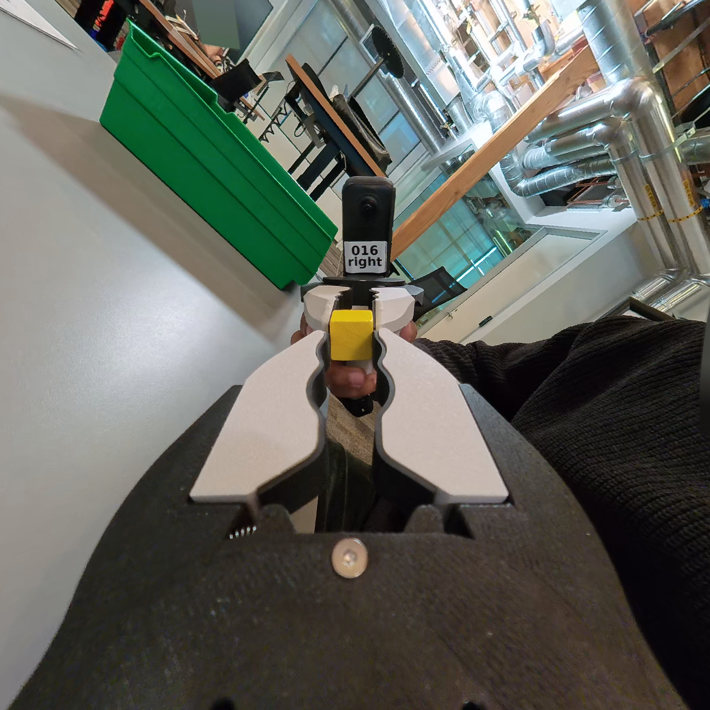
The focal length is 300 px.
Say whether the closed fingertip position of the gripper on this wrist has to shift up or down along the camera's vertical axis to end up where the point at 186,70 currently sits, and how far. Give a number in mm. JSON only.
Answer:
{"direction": "up", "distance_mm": 364}

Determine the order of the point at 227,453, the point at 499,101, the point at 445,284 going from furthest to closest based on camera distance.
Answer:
the point at 499,101
the point at 445,284
the point at 227,453

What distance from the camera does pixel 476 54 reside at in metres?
3.488

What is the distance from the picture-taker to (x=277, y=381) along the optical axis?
0.313ft

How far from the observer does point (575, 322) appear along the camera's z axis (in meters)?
2.897

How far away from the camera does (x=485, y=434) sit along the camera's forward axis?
0.251 feet

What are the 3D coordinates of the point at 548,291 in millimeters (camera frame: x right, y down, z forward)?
(1843, -606, 2830)

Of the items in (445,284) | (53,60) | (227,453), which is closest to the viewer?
(227,453)

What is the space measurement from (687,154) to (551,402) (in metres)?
2.859

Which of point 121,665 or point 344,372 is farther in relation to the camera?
point 344,372

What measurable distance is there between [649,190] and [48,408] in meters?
3.331

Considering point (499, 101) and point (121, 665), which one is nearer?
point (121, 665)

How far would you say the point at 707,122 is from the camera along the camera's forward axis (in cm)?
202.4

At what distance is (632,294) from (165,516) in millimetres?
3663

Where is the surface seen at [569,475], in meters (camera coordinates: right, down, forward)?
(0.171, 0.096, 0.238)

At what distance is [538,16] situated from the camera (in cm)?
209.7

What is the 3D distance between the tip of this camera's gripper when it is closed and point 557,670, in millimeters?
120

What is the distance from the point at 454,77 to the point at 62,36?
537.1 centimetres

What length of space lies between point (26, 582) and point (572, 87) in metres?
3.576

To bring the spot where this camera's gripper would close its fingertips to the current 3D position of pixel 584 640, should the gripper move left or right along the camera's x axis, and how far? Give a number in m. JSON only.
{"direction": "right", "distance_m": 0.032}

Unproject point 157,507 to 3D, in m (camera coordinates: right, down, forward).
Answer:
(-0.041, 0.031, 0.061)

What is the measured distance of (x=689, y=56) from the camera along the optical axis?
84.48 inches

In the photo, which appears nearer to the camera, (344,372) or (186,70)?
(344,372)

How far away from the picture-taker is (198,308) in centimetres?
25.1

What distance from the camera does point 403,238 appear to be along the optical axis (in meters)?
2.835

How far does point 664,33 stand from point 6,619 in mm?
3773

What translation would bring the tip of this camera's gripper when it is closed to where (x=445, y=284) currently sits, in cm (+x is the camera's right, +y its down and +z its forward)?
(68.3, -52.2, 209.4)
